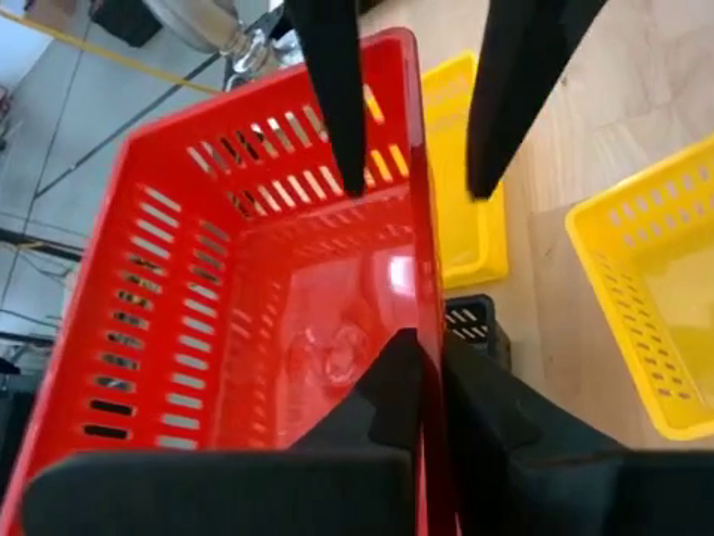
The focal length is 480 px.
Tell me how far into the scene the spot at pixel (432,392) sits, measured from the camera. roughly 0.091 meters
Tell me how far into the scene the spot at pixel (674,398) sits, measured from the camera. roughly 0.199 meters
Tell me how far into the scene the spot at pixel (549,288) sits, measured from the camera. roughly 0.286 meters
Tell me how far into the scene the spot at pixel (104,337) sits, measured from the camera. roughly 0.159 meters
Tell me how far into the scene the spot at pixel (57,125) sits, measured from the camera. roughly 4.372 meters
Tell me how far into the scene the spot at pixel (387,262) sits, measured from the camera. roughly 0.173 meters
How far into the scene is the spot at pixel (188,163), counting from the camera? roughly 0.186 meters
